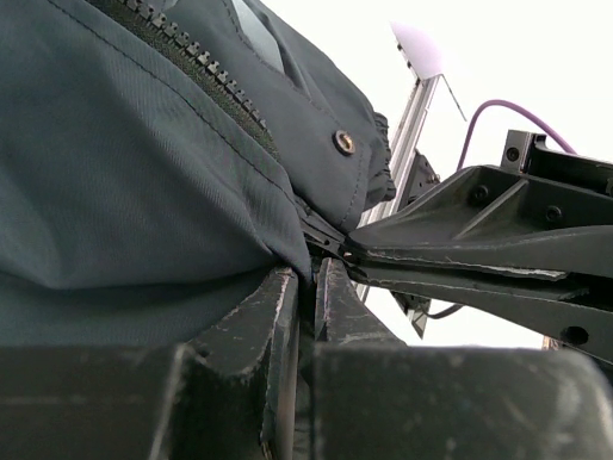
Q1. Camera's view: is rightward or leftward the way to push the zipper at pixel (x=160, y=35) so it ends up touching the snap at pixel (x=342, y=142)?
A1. rightward

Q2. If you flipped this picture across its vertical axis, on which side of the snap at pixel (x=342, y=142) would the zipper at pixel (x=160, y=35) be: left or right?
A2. right

